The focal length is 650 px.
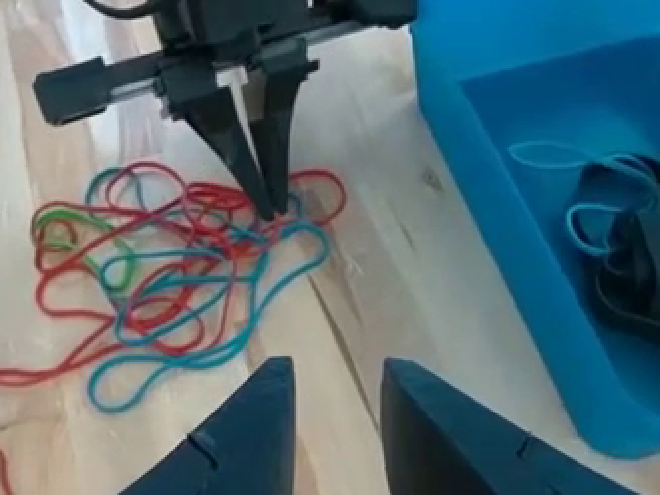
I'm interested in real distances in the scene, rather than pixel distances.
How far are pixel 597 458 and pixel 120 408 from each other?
209 mm

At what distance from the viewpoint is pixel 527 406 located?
28.4cm

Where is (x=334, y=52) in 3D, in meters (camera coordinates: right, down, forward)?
(0.002, -0.126, 0.428)

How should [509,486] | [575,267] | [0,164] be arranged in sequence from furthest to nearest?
[0,164] → [575,267] → [509,486]

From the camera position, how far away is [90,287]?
33.1cm

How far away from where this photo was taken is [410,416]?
3.48 inches

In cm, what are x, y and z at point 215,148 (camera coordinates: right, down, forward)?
(-5.7, -4.8, 31.8)

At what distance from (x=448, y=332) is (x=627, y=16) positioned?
0.240m

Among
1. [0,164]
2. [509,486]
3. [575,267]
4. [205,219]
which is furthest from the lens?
[0,164]

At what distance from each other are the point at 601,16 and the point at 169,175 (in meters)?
0.273

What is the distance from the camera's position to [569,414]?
277 millimetres

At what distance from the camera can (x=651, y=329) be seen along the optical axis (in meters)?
0.291

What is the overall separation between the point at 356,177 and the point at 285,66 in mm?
83

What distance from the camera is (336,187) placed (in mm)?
361

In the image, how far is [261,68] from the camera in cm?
30.5

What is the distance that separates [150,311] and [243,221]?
0.228 feet

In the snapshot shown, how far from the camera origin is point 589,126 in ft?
1.235

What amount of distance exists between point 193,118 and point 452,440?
0.259m

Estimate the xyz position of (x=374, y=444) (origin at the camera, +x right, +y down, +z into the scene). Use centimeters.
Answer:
(1.9, 8.5, 27.7)

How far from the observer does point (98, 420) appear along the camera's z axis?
11.35 inches

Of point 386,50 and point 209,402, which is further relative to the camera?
point 386,50

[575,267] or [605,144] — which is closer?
[575,267]

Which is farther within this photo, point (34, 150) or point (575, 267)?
point (34, 150)
